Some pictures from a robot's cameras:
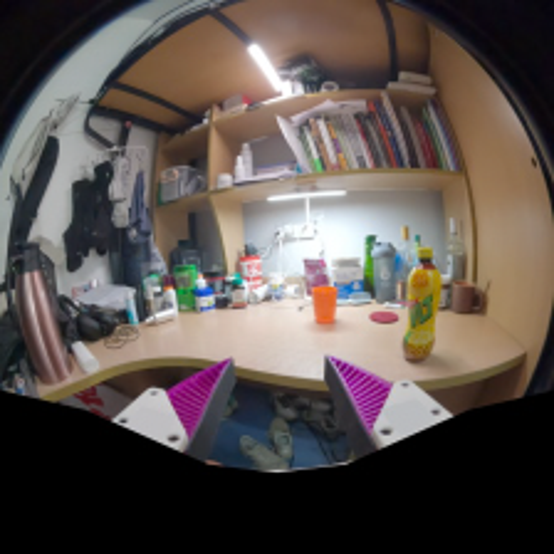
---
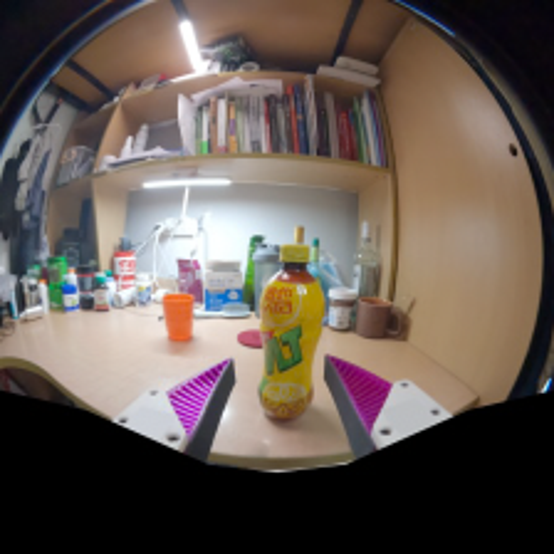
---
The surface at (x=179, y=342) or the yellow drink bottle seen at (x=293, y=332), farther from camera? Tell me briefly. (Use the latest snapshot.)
The surface at (x=179, y=342) sits farther back.
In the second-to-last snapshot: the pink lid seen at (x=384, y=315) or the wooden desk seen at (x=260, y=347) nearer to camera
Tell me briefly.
The nearer one is the wooden desk.
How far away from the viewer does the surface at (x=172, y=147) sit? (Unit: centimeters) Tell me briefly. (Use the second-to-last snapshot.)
Around 87.1 centimetres.
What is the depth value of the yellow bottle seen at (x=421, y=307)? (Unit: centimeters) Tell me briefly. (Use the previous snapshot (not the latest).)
Maybe 30.3 centimetres.
